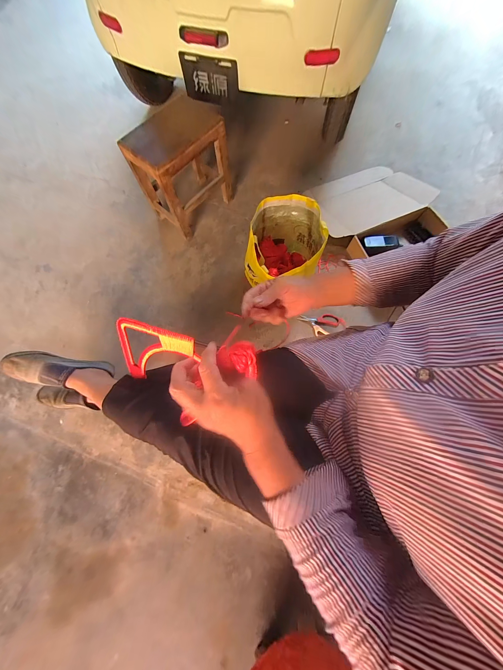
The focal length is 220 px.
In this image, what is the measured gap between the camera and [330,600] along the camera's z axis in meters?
0.205

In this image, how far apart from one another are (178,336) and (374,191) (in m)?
1.018

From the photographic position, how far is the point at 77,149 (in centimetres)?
102.3

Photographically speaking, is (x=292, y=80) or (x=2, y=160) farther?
(x=2, y=160)

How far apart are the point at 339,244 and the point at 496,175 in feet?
2.411

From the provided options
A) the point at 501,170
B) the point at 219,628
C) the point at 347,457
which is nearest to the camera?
the point at 347,457

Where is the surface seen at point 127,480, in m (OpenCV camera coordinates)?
(-0.402, 0.474, 0.716)

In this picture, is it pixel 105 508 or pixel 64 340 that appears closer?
pixel 105 508

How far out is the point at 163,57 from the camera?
750 mm

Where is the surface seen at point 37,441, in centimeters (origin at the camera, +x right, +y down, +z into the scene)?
(-73.4, 36.5, 75.4)

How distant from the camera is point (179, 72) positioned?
2.533ft

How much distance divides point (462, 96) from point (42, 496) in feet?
7.637

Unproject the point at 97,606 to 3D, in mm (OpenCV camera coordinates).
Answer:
(-443, 779, 632)

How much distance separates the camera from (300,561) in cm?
22.4

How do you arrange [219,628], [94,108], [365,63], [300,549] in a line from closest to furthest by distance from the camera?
[300,549]
[219,628]
[365,63]
[94,108]

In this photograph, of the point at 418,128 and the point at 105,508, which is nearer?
the point at 105,508

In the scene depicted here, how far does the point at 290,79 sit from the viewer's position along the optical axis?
2.267 ft

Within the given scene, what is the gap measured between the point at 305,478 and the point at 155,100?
5.152ft

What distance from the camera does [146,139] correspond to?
0.634 metres

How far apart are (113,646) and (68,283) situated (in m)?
1.149

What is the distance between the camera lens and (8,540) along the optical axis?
659mm

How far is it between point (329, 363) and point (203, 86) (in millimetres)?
1065

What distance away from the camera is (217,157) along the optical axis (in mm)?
791
